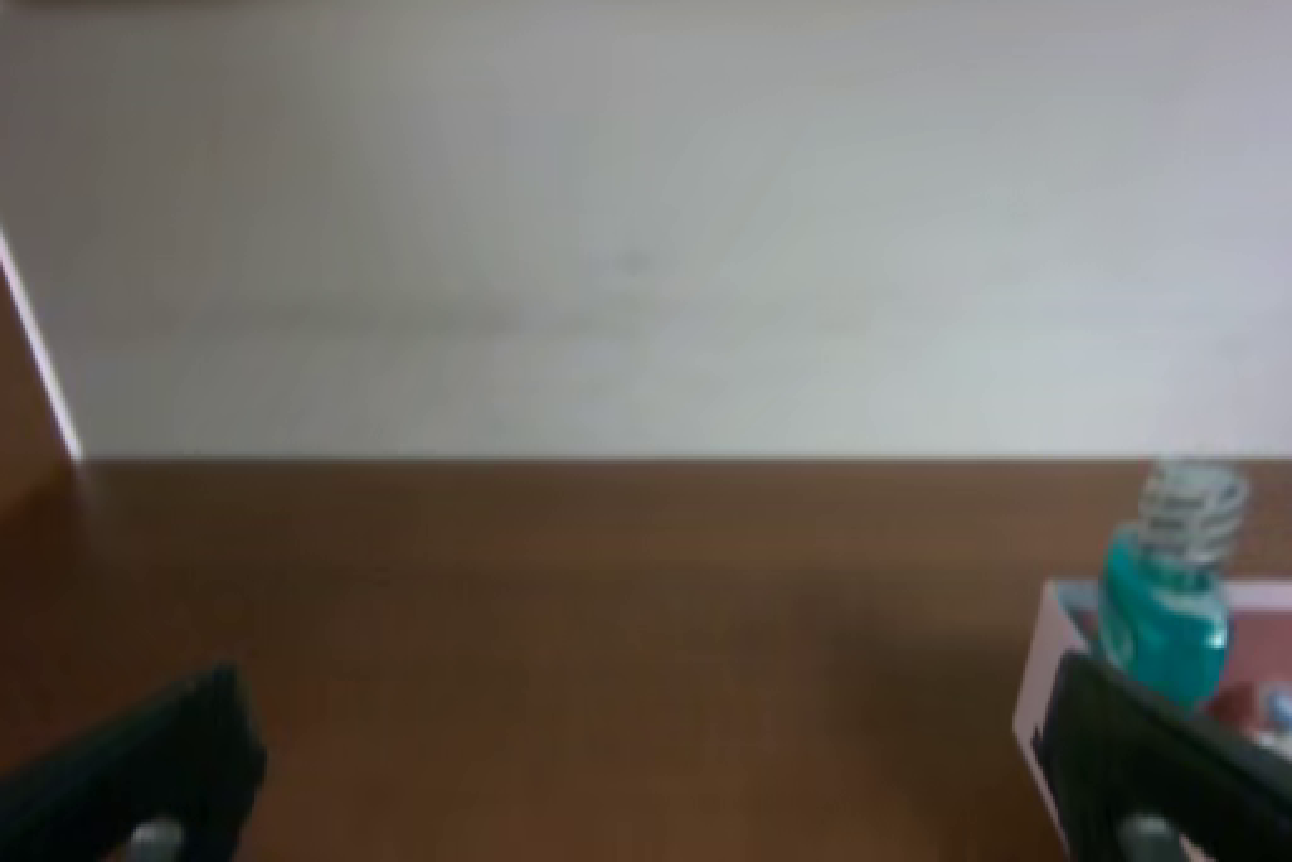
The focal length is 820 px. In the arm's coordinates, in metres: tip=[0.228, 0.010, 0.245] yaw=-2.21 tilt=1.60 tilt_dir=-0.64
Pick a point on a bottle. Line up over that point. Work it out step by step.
Bottle: pixel (1162, 596)
Spot straight below the gripper: below the picture
Gap right in the picture ~ 0.188 m
Gap up in the picture ~ 0.177 m
Picture right, in the arm's axes = (cos(yaw), sin(yaw)) = (cos(-2.21), sin(-2.21)) = (-0.597, -0.803)
Picture up, in the arm's axes = (-sin(yaw), cos(yaw)) = (0.803, -0.597)
Move = gap right * picture right + gap up * picture up = 0.188 * (-0.597, -0.803) + 0.177 * (0.803, -0.597) = (0.030, -0.257) m
Target = tip + move = (0.228, 0.010) + (0.030, -0.257) = (0.258, -0.247) m
Length of the move = sqrt(0.030**2 + (-0.257)**2) = 0.259 m
Lined up to begin with (within 0.02 m)? 0.259 >= 0.02, so no
